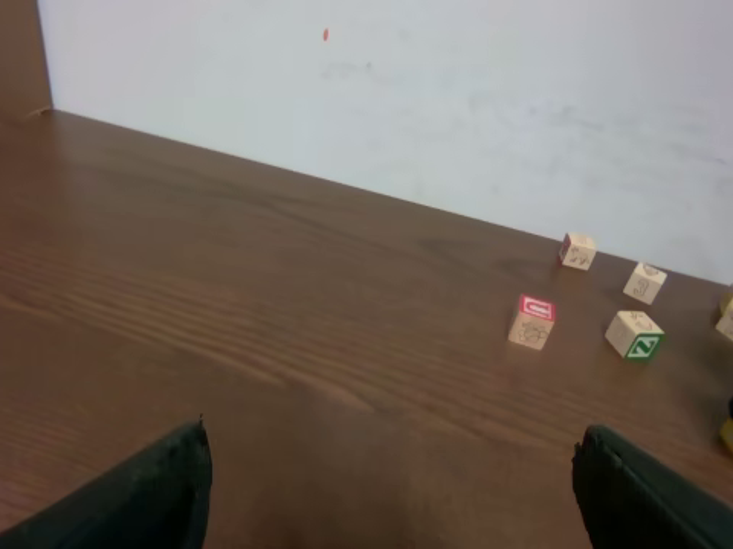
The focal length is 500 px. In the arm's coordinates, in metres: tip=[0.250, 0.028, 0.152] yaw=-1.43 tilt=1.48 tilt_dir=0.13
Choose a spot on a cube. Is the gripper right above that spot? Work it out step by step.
Cube: pixel (632, 334)
Spot straight below the gripper: below the image
Offset right in the image ≈ 0.235 m
Offset up in the image ≈ 0.270 m
Image right, in the arm's axes = (cos(yaw), sin(yaw)) = (cos(-1.43), sin(-1.43)) = (0.140, -0.990)
Image up, in the arm's axes = (-sin(yaw), cos(yaw)) = (0.990, 0.140)
Move = offset right × image right + offset up × image up = 0.235 × (0.140, -0.990) + 0.270 × (0.990, 0.140) = (0.300, -0.195) m
Target = tip + move = (0.250, 0.028) + (0.300, -0.195) = (0.550, -0.167) m
Length of the move = √(0.300² + (-0.195)²) = 0.358 m
Lined up (within 0.02 m)? 0.358 ≥ 0.02, so no
